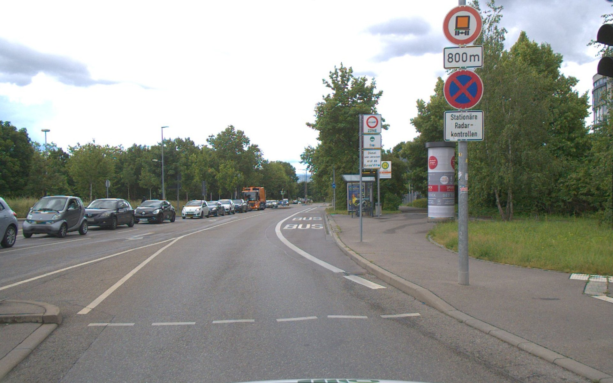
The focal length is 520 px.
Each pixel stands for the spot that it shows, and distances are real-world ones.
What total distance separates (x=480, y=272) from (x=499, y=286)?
185cm

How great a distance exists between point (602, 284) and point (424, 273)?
3.00 m

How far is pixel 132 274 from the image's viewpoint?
33.6 feet

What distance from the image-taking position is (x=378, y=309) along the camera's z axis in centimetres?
712

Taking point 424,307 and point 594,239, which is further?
point 594,239

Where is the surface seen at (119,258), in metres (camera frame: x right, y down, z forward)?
(-4.85, 1.67, 13.00)

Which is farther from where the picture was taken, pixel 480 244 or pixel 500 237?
pixel 500 237

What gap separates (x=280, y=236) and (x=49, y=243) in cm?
826

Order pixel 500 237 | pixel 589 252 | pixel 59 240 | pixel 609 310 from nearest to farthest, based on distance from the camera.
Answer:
pixel 609 310 < pixel 589 252 < pixel 500 237 < pixel 59 240

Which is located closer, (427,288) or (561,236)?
(427,288)

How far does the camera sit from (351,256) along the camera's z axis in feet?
43.1

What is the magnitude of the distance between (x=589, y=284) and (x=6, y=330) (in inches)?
347

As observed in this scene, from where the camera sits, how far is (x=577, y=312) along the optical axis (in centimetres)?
676

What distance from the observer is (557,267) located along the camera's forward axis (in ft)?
34.8

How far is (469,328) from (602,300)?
291 cm

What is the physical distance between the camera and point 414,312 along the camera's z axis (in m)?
6.91

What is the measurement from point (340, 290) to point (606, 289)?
4.36 m

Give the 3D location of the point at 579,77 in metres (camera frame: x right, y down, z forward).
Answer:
(18.38, -7.25, 35.38)

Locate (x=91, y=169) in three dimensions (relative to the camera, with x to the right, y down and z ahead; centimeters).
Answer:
(-2075, -171, 4863)

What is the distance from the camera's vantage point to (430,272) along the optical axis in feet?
31.8

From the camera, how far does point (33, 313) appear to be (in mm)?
6342

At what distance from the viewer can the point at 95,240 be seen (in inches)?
728

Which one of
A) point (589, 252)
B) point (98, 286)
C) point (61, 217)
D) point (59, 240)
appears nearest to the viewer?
point (98, 286)
